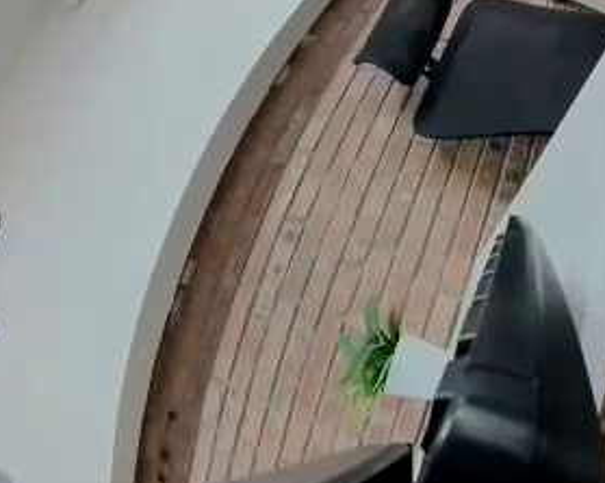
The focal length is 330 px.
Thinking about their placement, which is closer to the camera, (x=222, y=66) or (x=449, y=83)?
(x=449, y=83)

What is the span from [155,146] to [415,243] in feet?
2.30

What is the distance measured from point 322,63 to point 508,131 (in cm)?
61.2

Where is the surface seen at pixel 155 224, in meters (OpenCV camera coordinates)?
(-0.346, -0.044, 0.827)

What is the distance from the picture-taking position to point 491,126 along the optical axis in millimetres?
602

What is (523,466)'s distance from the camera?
0.05 m

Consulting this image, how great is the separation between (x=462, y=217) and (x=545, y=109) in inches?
12.02

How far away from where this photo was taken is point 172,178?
2.773ft

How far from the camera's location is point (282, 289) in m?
0.82

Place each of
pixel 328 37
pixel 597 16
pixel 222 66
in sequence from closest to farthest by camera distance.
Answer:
pixel 597 16 → pixel 222 66 → pixel 328 37

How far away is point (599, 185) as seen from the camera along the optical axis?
0.368ft

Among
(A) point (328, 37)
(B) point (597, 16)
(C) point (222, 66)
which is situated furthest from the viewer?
(A) point (328, 37)

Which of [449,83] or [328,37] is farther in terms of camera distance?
[328,37]

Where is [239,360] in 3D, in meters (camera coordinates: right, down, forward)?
(-0.163, 0.279, 0.813)

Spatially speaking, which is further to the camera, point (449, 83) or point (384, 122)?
point (384, 122)

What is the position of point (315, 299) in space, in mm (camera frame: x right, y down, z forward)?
(26, 134, 780)

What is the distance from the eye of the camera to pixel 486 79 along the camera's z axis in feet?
2.13

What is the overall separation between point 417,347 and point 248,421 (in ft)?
1.68

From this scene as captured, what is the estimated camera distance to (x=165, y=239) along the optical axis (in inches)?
31.79

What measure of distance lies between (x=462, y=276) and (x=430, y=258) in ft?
0.28

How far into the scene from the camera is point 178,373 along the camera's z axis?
0.87 metres

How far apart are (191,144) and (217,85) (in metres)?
0.17

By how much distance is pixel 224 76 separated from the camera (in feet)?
2.92
